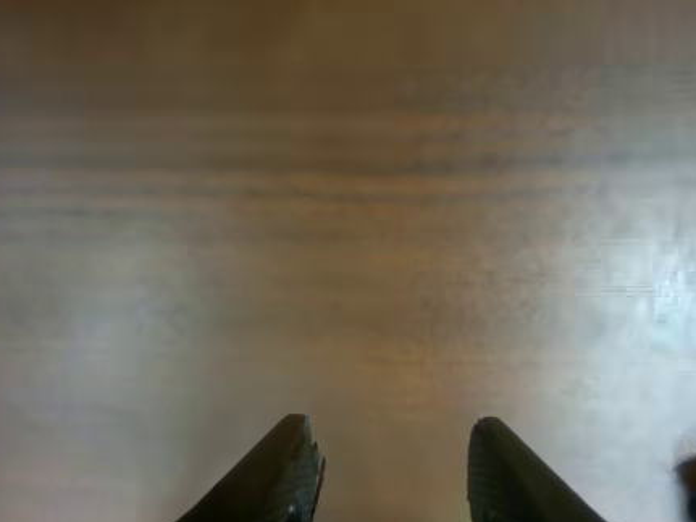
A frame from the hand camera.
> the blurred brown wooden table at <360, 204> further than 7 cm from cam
Yes.
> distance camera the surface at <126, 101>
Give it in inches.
7 in.
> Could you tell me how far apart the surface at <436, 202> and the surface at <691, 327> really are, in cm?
10 cm.
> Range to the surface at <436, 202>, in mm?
166 mm.
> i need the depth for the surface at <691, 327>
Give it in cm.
18 cm.
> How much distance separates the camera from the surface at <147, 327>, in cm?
22 cm.
